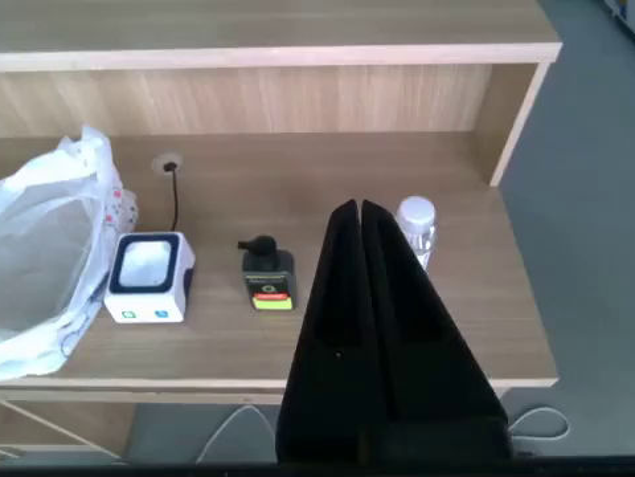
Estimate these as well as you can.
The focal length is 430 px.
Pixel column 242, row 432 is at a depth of 106.8 cm.
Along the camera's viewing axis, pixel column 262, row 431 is 107.0 cm out.
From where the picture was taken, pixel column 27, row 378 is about 55.8 cm away.
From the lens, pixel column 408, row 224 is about 48.4 cm away.
